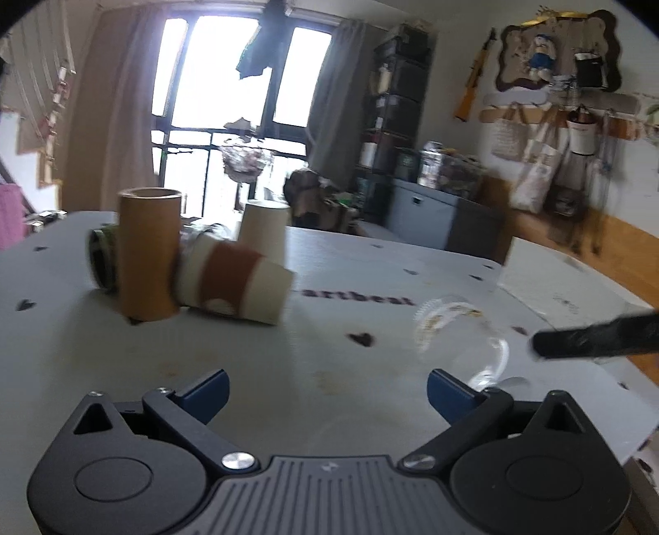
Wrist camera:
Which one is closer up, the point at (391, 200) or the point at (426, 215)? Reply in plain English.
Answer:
The point at (426, 215), by the look of it.
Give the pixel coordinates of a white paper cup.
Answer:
(263, 230)
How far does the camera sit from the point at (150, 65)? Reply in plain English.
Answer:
The point at (150, 65) sits about 1.55 meters away.
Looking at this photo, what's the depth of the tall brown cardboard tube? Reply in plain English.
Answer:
0.23 meters from the camera.
